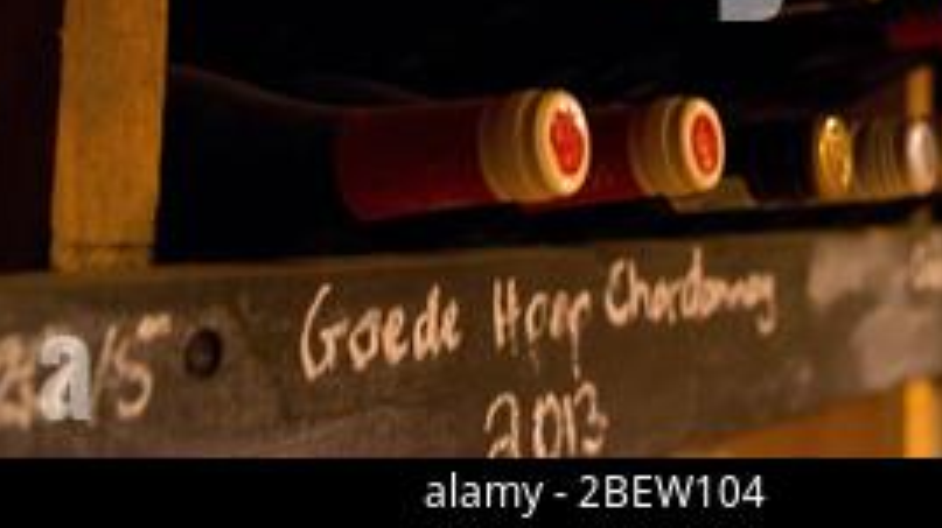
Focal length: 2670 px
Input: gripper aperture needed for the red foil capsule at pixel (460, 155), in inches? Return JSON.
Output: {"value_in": 1.0}
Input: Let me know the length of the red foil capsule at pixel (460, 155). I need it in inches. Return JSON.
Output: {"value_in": 2.3}
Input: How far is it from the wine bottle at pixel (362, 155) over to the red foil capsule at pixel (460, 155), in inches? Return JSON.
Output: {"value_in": 1.3}
